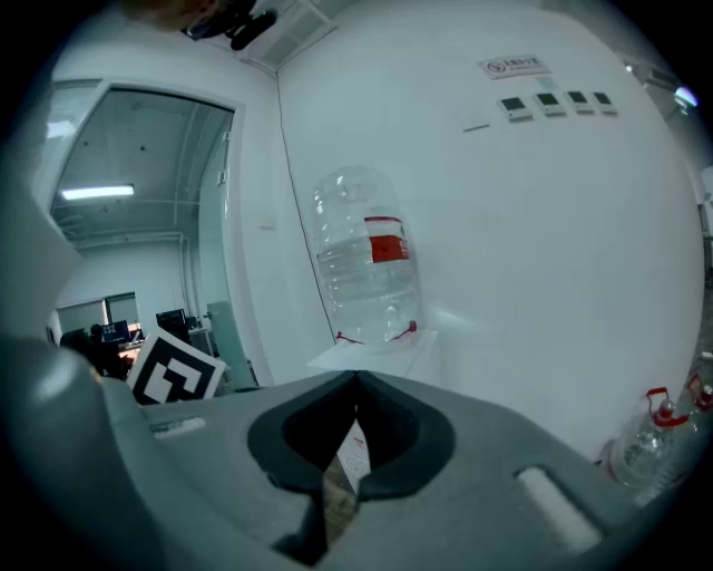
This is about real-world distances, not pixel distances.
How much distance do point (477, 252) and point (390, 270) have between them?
0.924ft

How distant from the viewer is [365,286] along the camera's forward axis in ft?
1.170

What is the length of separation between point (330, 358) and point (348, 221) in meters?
0.353

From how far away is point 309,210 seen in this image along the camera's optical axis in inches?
29.09

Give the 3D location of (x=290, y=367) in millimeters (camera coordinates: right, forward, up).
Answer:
(-366, 834, -451)

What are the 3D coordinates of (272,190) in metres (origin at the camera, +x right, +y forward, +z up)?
(-0.514, 0.880, 0.579)

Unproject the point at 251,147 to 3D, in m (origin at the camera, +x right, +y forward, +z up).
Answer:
(-0.663, 0.774, 0.863)

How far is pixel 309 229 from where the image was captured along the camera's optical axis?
29.61 inches

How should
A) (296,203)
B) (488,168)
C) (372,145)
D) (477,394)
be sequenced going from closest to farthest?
(488,168)
(477,394)
(372,145)
(296,203)

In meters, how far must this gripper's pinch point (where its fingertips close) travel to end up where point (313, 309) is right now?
0.723

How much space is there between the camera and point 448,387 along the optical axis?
492mm

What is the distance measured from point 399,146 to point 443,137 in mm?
154

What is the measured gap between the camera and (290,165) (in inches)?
31.04

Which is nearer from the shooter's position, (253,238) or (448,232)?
(448,232)

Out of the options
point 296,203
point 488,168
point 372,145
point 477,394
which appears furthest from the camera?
point 296,203

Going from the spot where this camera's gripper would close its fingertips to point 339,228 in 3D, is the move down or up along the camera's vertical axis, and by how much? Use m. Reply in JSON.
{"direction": "up", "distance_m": 0.184}

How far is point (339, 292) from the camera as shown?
38.3 centimetres

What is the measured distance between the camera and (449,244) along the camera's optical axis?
456mm

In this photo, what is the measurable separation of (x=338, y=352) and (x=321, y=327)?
0.344 metres

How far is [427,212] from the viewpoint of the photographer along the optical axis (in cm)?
47.7

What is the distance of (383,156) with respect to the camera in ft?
1.695

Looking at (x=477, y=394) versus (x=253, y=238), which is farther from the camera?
(x=253, y=238)

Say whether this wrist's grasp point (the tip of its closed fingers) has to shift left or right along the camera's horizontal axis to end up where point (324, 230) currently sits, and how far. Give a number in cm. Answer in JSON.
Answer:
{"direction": "left", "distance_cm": 7.1}

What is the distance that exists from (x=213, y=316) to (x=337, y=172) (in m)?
1.382

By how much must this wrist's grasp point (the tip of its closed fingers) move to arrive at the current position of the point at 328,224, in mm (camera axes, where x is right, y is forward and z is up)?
(-62, 280, 198)

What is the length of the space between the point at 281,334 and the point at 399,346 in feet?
2.204

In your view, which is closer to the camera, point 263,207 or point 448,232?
point 448,232
